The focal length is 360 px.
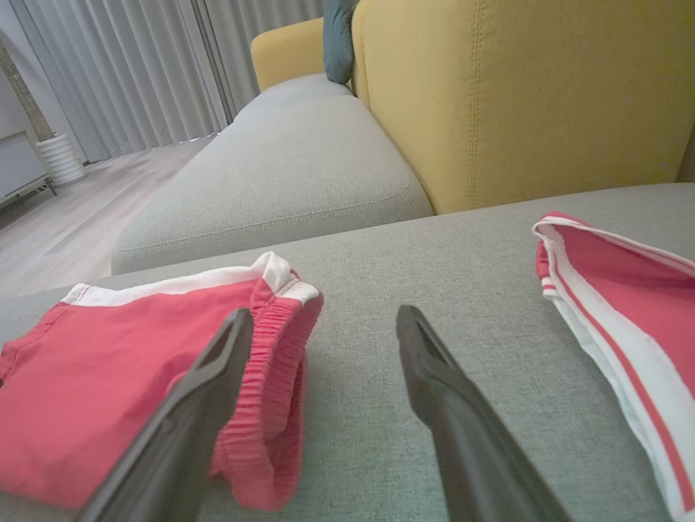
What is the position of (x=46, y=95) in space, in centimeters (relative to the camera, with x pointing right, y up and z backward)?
(-272.8, 151.5, -307.4)

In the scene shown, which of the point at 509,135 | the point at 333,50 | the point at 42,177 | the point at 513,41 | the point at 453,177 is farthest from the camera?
the point at 42,177

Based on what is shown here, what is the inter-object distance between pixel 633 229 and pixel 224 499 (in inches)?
13.78

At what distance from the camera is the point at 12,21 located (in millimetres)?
2819

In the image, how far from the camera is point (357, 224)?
1.819ft

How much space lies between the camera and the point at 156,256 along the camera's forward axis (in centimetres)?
55.8

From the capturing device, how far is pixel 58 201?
2.39 meters

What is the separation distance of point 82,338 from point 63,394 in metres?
0.06

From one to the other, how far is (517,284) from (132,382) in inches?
9.96

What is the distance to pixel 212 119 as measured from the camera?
346.5 cm

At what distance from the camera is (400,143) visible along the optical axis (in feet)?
2.61

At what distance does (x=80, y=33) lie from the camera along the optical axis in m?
3.03

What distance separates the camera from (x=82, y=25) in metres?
3.00

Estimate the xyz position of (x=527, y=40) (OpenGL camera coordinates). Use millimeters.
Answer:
(191, 235, -407)

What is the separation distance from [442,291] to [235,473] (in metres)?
0.18

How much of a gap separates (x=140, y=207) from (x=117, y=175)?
119.0 centimetres

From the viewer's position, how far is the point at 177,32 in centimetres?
309.7

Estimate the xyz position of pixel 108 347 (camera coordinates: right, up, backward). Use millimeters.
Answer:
(-161, -58, -224)

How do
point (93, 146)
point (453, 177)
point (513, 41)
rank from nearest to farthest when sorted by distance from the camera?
point (513, 41), point (453, 177), point (93, 146)

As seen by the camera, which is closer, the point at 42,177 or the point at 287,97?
the point at 287,97

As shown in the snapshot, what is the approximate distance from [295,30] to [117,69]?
1898mm

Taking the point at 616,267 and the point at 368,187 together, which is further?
the point at 368,187

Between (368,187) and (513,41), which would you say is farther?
(368,187)
